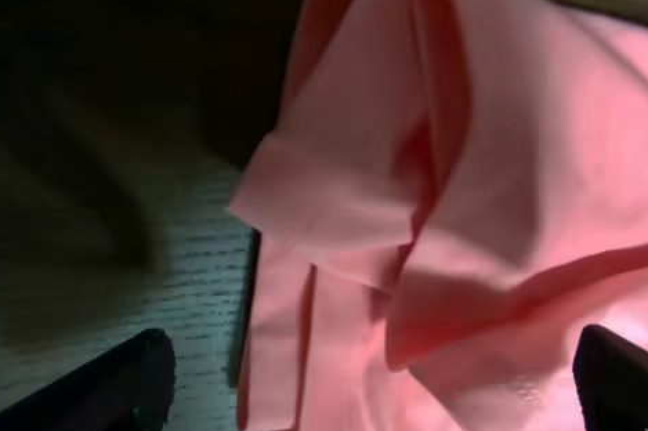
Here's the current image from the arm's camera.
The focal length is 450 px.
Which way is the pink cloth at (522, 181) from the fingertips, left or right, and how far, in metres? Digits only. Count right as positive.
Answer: 0.036
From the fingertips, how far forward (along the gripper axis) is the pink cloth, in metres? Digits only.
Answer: 0.019
